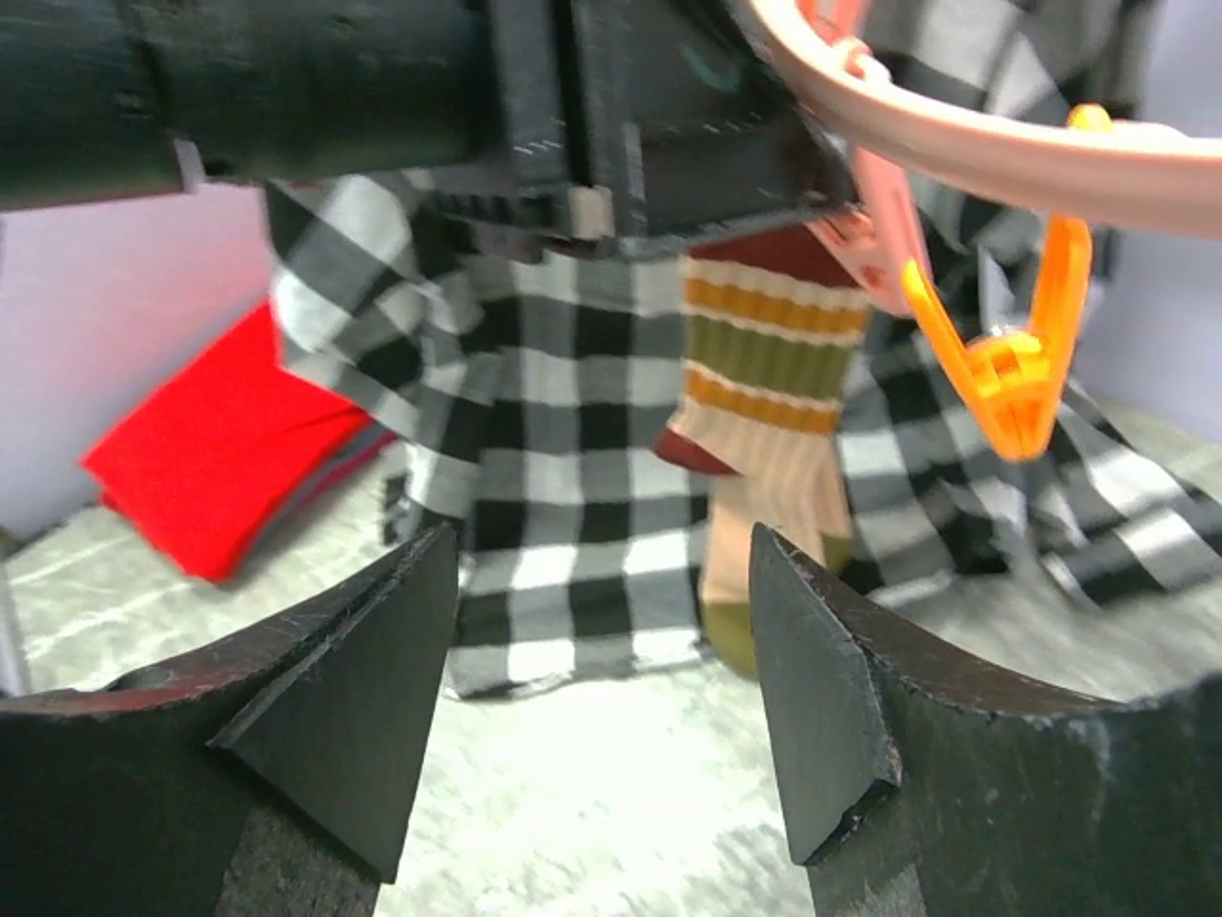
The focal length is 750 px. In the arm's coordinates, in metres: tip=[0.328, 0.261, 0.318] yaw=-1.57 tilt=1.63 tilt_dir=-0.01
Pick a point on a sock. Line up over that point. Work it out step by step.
Sock: at (778, 316)
Spot straight below the gripper: (734, 913)
Error right in the picture ≈ 0.051 m
Error up in the picture ≈ 0.151 m
Picture right, in the arm's axes = (cos(yaw), sin(yaw)) = (cos(-1.57), sin(-1.57)) = (0.001, -1.000)
Picture up, in the arm's axes = (-sin(yaw), cos(yaw)) = (1.000, 0.001)
Move = error right × picture right + error up × picture up = 0.051 × (0.001, -1.000) + 0.151 × (1.000, 0.001) = (0.151, -0.051) m
Goal = tip + move = (0.328, 0.261) + (0.151, -0.051) = (0.479, 0.210) m
Distance to move = √(0.151² + (-0.051)²) = 0.159 m
Lined up already (within 0.02 m)? 0.159 ≥ 0.02, so no
